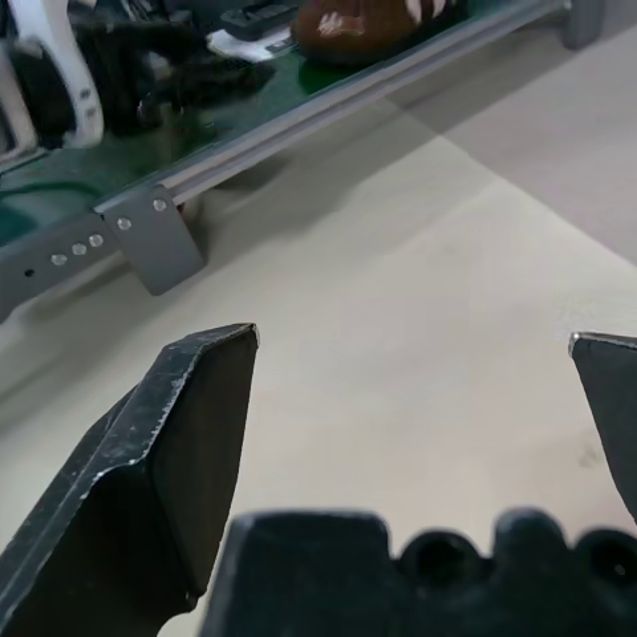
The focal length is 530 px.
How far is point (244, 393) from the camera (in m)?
0.095
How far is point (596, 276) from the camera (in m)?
0.308
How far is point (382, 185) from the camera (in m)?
0.399
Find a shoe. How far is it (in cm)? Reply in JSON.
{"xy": [337, 32], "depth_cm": 35.0}
